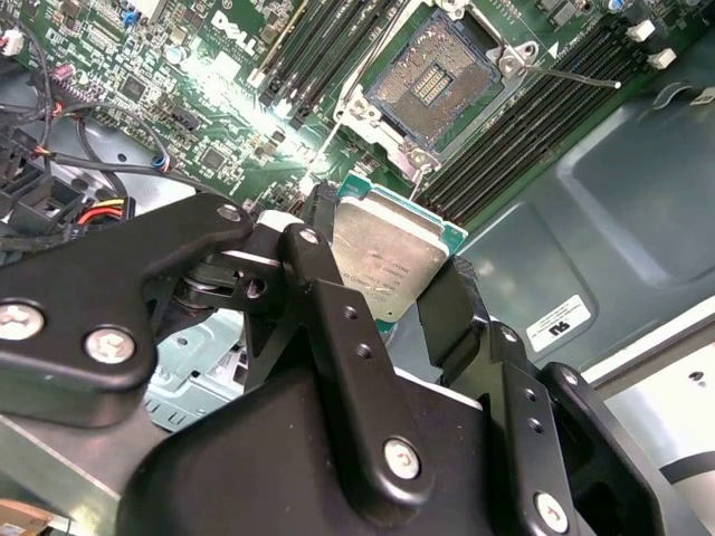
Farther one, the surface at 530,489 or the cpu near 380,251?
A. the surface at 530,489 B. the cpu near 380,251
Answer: B
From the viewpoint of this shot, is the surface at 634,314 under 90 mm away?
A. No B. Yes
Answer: A
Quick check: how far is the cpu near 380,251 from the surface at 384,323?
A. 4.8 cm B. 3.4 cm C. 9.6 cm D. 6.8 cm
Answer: B
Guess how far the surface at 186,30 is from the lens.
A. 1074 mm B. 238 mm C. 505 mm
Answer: B
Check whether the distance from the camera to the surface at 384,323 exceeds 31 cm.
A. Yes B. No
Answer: B
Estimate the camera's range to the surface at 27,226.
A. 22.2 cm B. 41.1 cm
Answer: A
